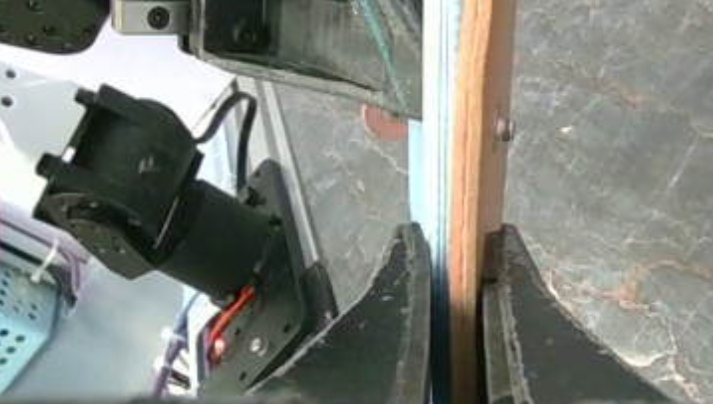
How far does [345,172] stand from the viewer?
22.34 inches

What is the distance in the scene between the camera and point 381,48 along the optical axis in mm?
192

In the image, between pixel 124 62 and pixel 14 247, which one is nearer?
pixel 124 62

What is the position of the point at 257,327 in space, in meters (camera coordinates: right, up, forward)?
(-0.056, -0.074, 0.530)

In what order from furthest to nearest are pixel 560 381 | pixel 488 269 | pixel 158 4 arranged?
pixel 158 4
pixel 488 269
pixel 560 381

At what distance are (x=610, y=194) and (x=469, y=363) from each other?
0.263 meters

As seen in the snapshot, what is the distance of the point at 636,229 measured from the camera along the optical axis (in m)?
0.337

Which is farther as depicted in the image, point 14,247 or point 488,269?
point 14,247

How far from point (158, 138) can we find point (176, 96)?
1.086 feet

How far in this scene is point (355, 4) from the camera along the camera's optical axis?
200 millimetres

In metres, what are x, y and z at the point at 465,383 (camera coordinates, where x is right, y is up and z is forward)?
(0.015, -0.024, 0.114)

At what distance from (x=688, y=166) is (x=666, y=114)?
0.033m

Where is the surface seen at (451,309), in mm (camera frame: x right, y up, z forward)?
(13, -14, 116)

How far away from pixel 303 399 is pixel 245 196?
559 millimetres

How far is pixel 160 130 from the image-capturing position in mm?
516

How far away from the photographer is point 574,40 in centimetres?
43.6

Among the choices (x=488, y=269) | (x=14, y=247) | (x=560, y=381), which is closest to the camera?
(x=560, y=381)

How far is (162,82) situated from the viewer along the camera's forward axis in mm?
826

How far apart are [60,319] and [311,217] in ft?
1.303

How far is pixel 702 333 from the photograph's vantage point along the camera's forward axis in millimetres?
289

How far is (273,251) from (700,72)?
0.299 metres

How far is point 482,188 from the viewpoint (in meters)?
0.117
